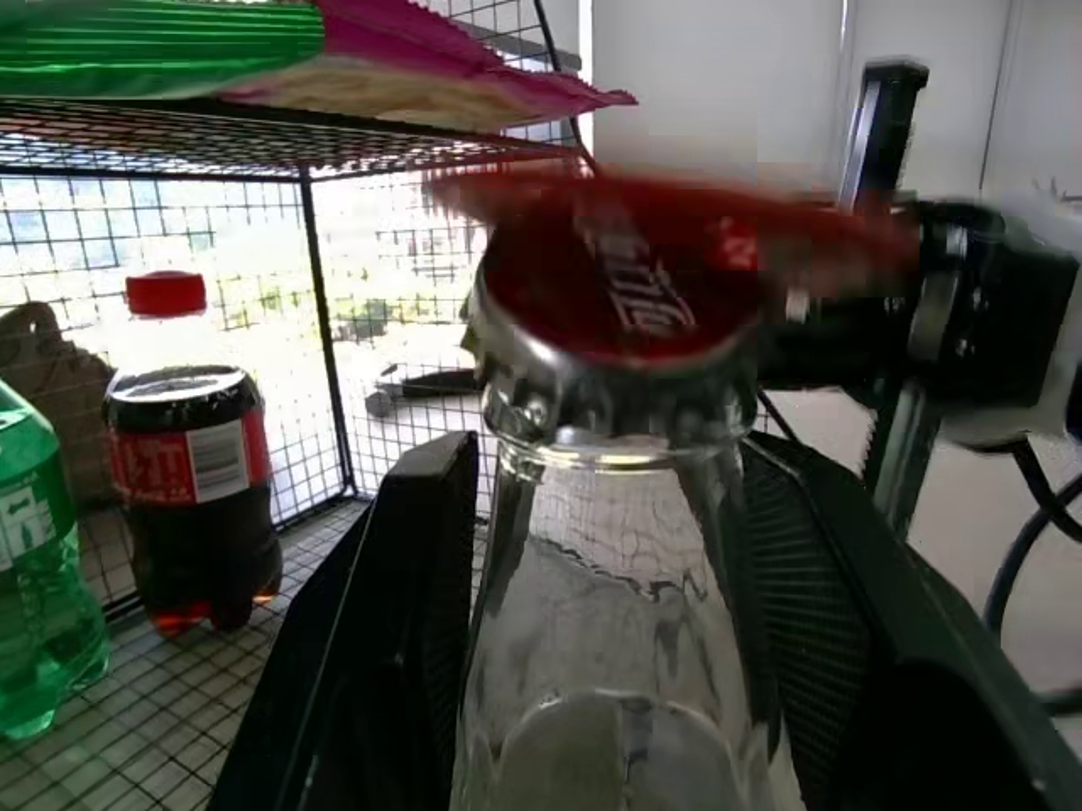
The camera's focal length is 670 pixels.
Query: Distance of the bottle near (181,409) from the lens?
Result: It's roughly 10.8 inches from the lens.
